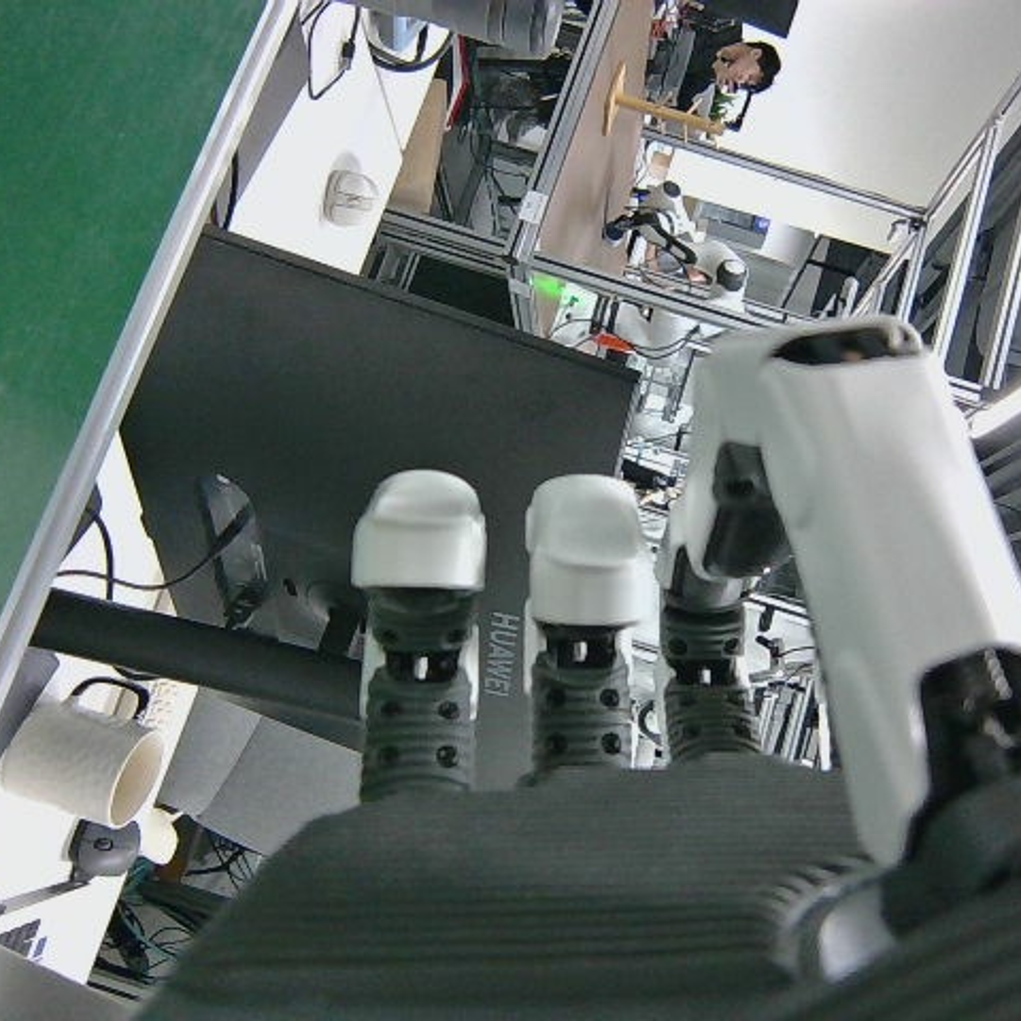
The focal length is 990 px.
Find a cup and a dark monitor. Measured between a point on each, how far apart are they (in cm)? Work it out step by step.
Cup: at (92, 764), depth ≈ 78.6 cm
Dark monitor: at (300, 381), depth ≈ 54.6 cm
Difference across the image ≈ 36.6 cm
Depth difference = 78.6 - 54.6 = 24.0 cm
Straight-line distance = sqrt(difference across the image^2 + depth difference^2) = sqrt(36.6^2 + 24.0^2) = 43.8 cm
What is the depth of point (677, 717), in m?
0.20
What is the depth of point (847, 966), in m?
0.08
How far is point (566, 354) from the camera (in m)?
0.49
